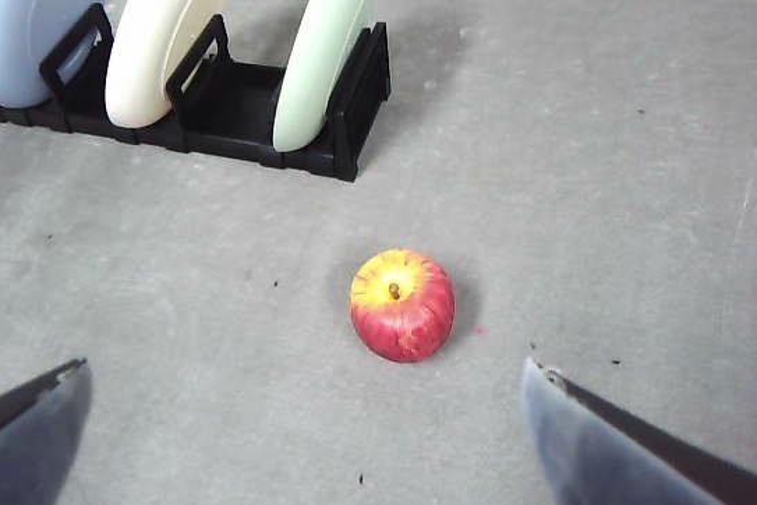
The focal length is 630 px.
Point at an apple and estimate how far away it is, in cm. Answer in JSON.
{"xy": [402, 306], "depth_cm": 39.7}
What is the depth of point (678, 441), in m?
0.091
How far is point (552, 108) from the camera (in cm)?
55.9
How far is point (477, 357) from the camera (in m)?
0.435
